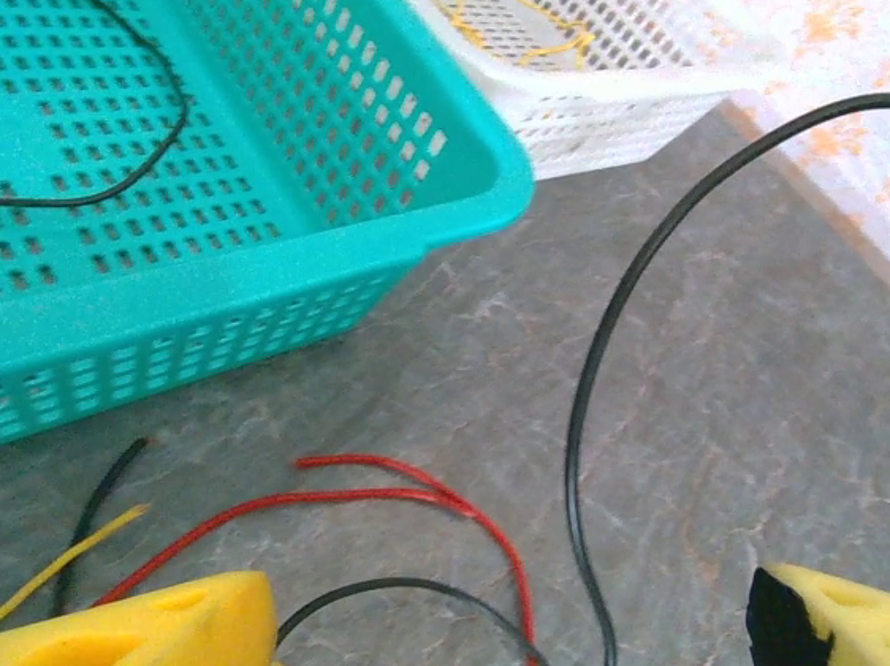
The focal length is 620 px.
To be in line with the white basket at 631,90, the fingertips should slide 54 millimeters to the right.
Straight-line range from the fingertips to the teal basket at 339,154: 231 millimeters.
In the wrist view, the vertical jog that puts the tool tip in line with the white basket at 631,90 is 64 millimeters up.
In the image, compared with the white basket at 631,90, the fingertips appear lower.
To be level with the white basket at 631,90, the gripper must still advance 237 millimeters.
